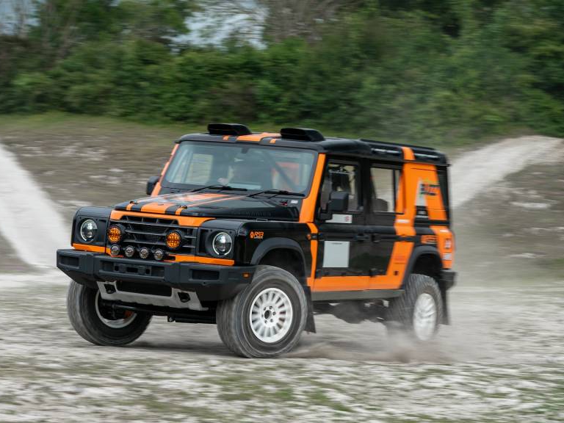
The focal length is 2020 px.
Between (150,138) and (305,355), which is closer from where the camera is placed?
(305,355)

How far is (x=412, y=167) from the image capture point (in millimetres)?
22071

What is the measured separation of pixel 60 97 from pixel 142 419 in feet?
179

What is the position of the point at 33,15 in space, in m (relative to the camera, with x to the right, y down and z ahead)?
(-9.07, -7.14, 73.53)

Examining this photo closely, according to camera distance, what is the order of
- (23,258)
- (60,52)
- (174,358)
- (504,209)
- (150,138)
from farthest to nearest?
(60,52), (150,138), (504,209), (23,258), (174,358)

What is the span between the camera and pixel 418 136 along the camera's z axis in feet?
200

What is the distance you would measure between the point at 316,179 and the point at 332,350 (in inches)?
71.3

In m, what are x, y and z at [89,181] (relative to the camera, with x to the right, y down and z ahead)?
(-4.67, -0.74, 49.08)

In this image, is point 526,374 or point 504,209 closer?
point 526,374

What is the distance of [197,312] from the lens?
1766 cm

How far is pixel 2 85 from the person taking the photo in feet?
220

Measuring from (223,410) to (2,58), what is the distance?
5667 cm

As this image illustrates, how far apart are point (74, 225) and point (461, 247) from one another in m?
24.6

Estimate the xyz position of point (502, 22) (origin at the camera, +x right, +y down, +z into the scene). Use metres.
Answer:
(7.41, -6.35, 67.92)

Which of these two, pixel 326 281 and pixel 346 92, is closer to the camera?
pixel 326 281

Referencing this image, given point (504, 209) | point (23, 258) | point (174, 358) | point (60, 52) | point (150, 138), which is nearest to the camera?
point (174, 358)

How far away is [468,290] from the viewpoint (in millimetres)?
34340

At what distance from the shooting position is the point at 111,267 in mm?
17438

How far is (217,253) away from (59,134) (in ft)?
137

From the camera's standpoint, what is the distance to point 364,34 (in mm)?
66174

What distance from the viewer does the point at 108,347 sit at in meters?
18.8

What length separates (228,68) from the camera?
65.0 meters

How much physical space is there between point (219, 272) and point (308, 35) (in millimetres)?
56029
